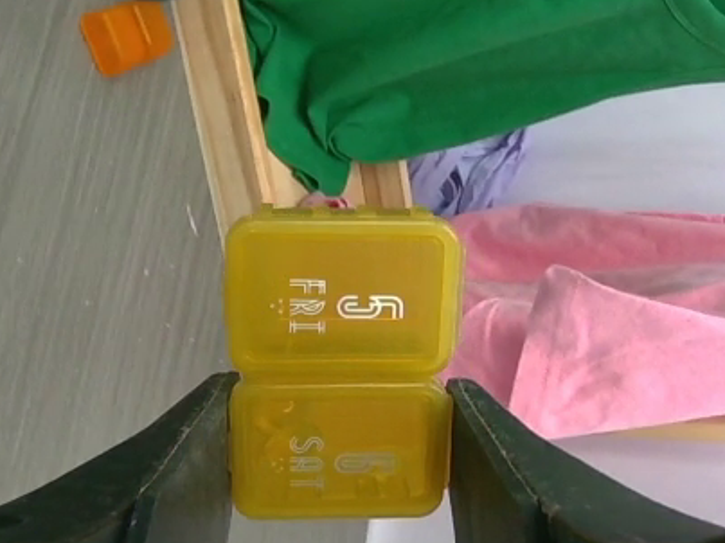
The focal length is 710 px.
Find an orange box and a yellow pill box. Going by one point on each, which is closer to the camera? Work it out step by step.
Orange box: at (128, 35), depth ≈ 46.0 cm
Yellow pill box: at (335, 292), depth ≈ 12.0 cm
Compare the depths: 12.0 < 46.0
Answer: yellow pill box
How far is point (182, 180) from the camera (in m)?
0.528
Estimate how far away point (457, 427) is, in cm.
12.5
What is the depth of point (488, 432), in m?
0.110
